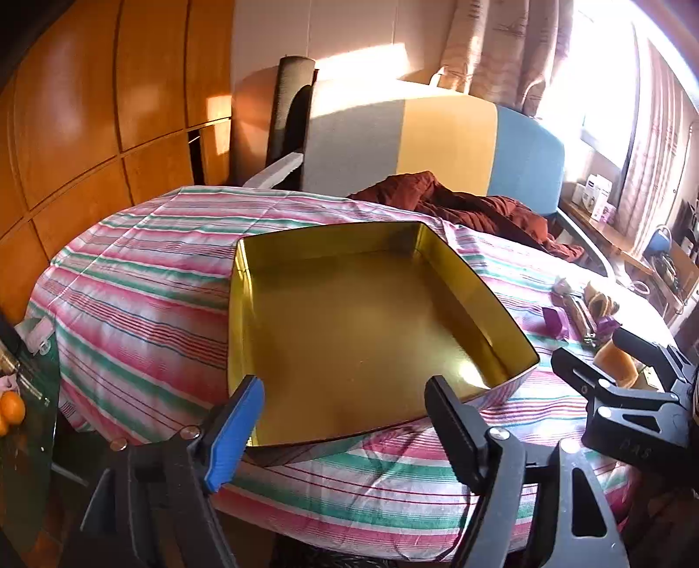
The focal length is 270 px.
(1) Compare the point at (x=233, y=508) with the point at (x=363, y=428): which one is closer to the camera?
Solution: The point at (x=233, y=508).
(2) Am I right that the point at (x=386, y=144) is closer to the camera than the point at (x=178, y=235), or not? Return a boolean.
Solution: False
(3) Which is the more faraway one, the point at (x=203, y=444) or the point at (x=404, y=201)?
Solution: The point at (x=404, y=201).
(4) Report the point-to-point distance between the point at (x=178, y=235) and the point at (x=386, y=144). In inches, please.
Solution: 32.3 in.
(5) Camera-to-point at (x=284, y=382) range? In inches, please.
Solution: 9.6 in.
